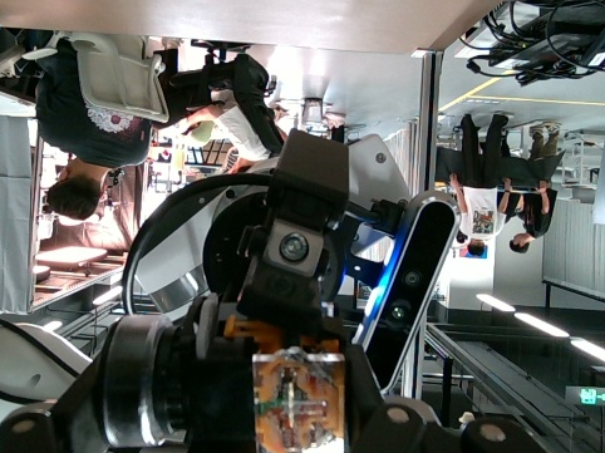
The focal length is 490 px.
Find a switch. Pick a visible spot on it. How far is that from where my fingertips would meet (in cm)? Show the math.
Where the fingertips would meet: at (232, 365), depth ≈ 16.4 cm
Switch: at (299, 413), depth ≈ 12.7 cm
Ahead = object depth - fingertip depth = 12.7 - 16.4 = -3.7 cm
Right of the fingertips ≈ 2.0 cm
Down from the fingertips ≈ -0.2 cm
Total distance = √(ahead² + right² + down²) = √((-3.7)² + 2.0² + (-0.2)²) = 4.2 cm
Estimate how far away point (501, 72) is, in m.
1.25
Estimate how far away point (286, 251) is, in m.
0.17
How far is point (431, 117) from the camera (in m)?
1.24
